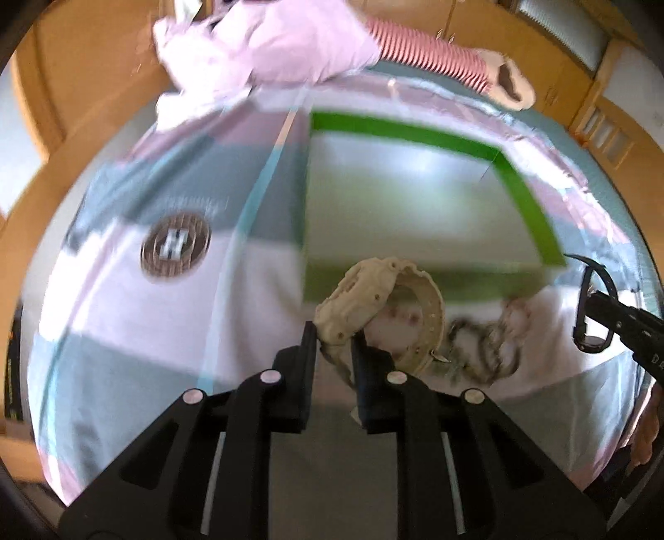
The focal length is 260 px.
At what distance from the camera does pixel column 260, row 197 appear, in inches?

Pixel column 260, row 197 sits 10.5 inches from the camera.

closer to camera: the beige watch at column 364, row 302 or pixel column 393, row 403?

Between the beige watch at column 364, row 302 and pixel column 393, row 403, the one that comes first in depth is pixel column 393, row 403.

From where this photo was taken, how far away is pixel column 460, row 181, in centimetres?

Pixel column 460, row 181 has a depth from the camera of 32.9 centimetres.

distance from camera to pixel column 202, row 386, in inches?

In this image, the depth of pixel column 202, row 386 is roughly 6.5 inches.

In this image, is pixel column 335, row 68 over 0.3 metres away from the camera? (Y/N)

Y

